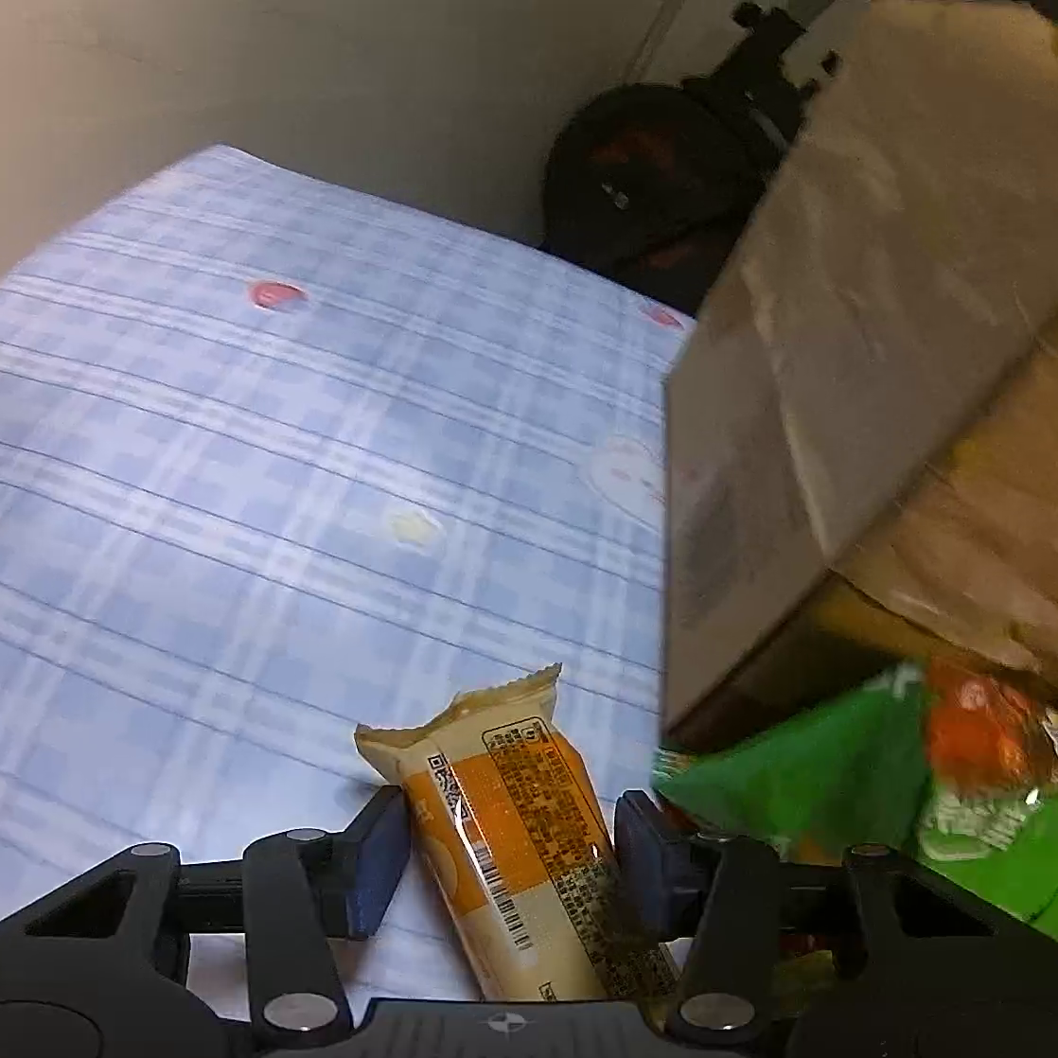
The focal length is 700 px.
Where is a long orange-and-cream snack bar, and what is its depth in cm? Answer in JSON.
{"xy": [512, 830], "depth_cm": 13.8}
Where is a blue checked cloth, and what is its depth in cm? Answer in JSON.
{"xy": [146, 525], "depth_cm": 20.7}
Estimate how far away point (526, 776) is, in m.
0.144
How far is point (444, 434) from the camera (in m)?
0.276
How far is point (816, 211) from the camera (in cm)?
19.6
